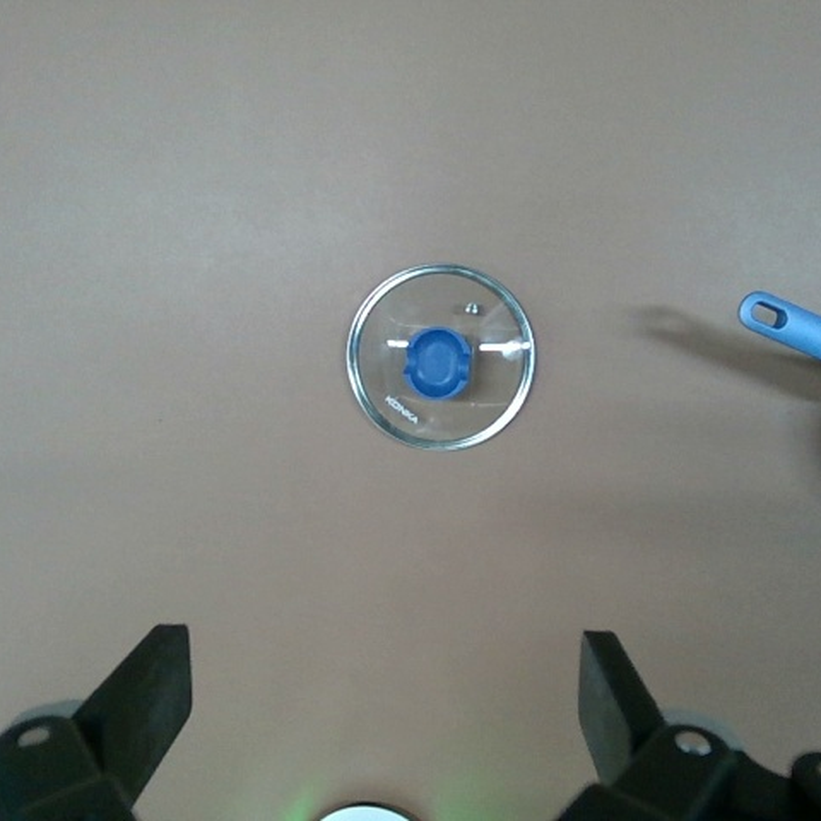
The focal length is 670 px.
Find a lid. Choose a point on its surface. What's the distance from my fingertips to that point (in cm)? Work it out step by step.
Where the fingertips would meet: pixel (386, 668), depth ≈ 16.4 cm
Lid: pixel (443, 354), depth ≈ 56.2 cm
Forward = object depth - fingertip depth = 56.2 - 16.4 = 39.8 cm
Right of the fingertips ≈ 2.4 cm
Down from the fingertips ≈ -11.6 cm
Total distance = sqrt(forward^2 + right^2 + down^2) = sqrt(39.8^2 + 2.4^2 + (-11.6)^2) = 41.5 cm
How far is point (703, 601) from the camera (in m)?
0.638
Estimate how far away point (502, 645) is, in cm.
65.7
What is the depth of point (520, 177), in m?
0.588
